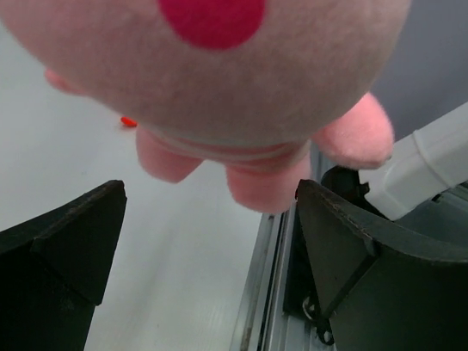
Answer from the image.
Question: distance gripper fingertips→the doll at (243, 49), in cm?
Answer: About 9.4 cm straight-line.

